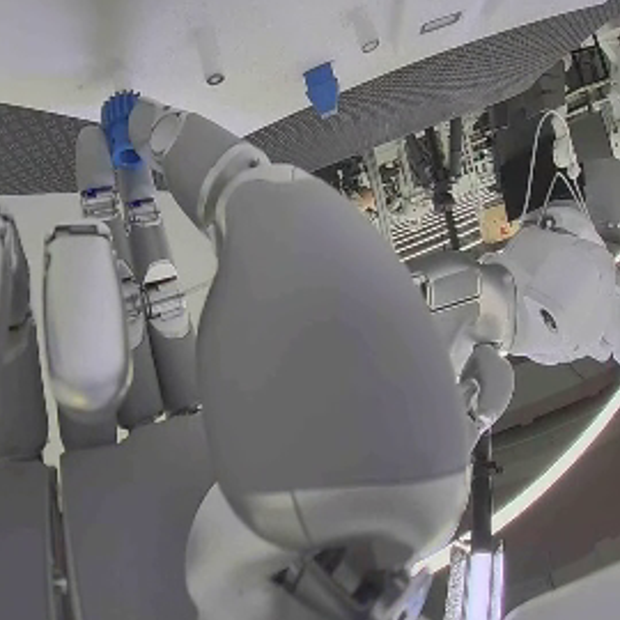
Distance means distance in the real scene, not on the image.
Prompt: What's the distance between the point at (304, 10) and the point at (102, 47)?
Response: ~8.9 centimeters

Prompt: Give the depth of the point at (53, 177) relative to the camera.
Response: Looks like 20.0 centimeters.

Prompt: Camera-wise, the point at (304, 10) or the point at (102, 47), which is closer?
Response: The point at (102, 47), by the look of it.

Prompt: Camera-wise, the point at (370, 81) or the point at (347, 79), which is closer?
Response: The point at (347, 79), by the look of it.

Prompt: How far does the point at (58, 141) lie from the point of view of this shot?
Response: That's 14.8 centimeters.

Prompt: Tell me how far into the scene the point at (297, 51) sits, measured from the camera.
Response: The depth is 14.7 centimeters.

